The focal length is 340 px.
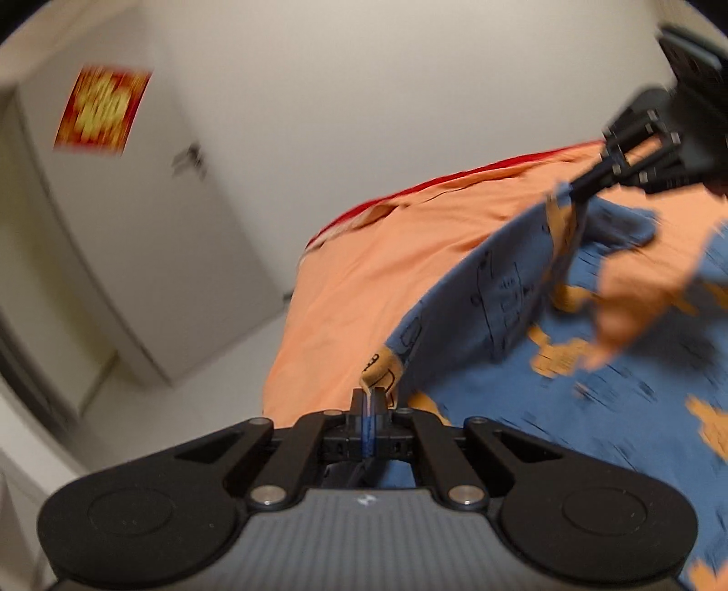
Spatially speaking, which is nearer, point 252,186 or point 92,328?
point 252,186

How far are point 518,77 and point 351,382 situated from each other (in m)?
1.78

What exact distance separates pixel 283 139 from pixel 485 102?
103.8cm

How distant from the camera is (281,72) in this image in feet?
4.25

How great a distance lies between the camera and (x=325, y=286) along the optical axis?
54.6 centimetres

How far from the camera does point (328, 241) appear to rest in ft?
2.46

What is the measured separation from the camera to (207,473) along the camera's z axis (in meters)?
0.06

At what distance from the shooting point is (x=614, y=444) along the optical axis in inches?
7.38

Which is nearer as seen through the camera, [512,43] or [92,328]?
[512,43]

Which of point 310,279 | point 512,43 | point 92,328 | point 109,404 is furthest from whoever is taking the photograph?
point 92,328

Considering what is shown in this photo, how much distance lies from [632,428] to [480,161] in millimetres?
1672

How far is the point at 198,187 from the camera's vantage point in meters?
1.45

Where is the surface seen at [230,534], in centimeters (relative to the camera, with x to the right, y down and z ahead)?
(-2.5, 4.0, 4.7)

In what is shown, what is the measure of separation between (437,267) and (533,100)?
156.7 cm

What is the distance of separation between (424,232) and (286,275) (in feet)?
4.67

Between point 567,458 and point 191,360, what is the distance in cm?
198.6

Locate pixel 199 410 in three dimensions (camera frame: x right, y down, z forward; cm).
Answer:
(-82.7, 46.7, 142.5)

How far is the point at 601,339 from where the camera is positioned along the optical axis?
27.1 centimetres

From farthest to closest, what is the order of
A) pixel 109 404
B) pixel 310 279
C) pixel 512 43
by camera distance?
pixel 109 404 → pixel 512 43 → pixel 310 279

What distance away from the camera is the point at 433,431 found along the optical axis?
91 mm

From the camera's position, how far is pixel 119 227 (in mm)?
1297

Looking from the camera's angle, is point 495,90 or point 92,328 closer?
point 495,90

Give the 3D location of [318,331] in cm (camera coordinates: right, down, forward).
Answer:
(-7.0, 2.3, 44.5)
